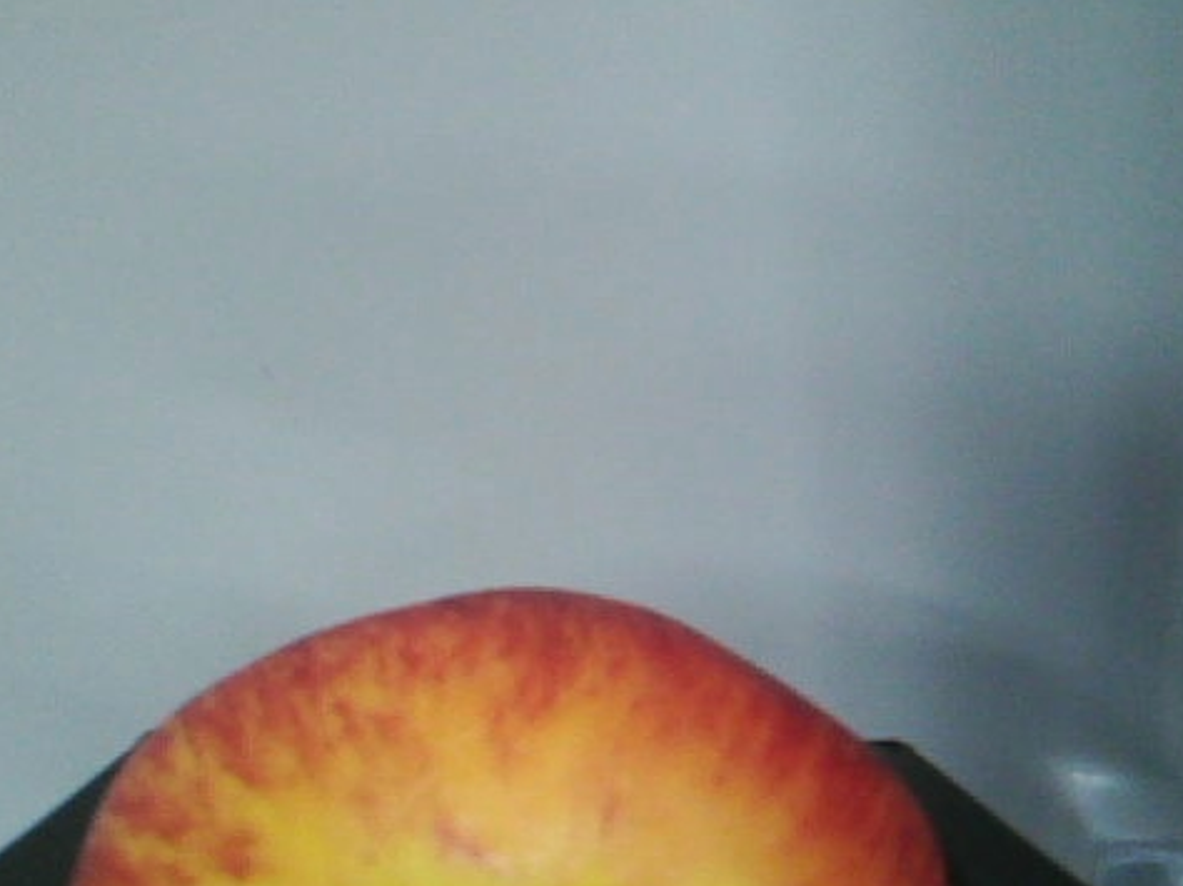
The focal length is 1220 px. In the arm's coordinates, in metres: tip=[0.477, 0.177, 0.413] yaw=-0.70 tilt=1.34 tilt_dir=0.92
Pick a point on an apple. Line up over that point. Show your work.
Apple: at (505, 809)
Spot straight below the gripper: (533, 825)
Error right in the picture: about 0.004 m
Error up in the picture: about -0.028 m
Picture right, in the arm's axes = (cos(yaw), sin(yaw)) = (cos(-0.70), sin(-0.70)) = (0.765, -0.644)
Picture up, in the arm's axes = (-sin(yaw), cos(yaw)) = (0.644, 0.765)
Move = error right * picture right + error up * picture up = 0.004 * (0.765, -0.644) + (-0.028) * (0.644, 0.765) = (-0.015, -0.024) m
Goal = tip + move = (0.477, 0.177) + (-0.015, -0.024) = (0.462, 0.153) m
Length of the move = sqrt((-0.015)^2 + (-0.024)^2) = 0.028 m
Lined up already (within 0.02 m)? 0.028 >= 0.02, so no
